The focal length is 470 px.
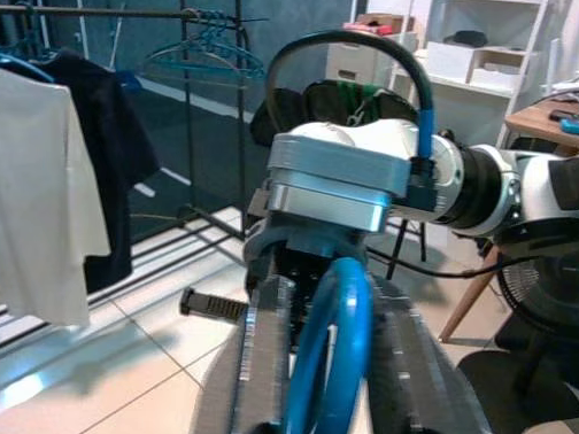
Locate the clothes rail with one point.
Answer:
[87,12]

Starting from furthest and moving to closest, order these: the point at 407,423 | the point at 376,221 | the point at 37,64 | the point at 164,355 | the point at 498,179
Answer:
the point at 164,355
the point at 37,64
the point at 498,179
the point at 376,221
the point at 407,423

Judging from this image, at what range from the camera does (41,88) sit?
0.874 metres

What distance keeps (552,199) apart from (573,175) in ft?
0.079

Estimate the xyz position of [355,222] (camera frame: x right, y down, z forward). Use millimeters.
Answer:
(23, 2, 167)

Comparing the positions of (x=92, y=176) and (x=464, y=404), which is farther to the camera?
(x=92, y=176)

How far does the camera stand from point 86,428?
1.083 m

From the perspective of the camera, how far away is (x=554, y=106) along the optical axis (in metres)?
1.499

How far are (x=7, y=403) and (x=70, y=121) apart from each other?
2.348 feet

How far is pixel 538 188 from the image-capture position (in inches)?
14.49

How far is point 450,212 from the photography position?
359 mm

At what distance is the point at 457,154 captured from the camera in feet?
1.140

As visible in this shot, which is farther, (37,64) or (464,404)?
(37,64)

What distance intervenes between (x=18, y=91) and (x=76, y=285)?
509 mm

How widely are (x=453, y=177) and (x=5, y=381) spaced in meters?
1.262

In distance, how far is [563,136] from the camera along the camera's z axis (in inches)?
48.52

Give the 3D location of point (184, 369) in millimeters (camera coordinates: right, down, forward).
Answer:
(-285, 411, 1265)

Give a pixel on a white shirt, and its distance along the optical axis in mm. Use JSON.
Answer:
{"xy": [7, 195], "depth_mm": 1044}

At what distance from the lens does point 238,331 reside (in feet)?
0.274
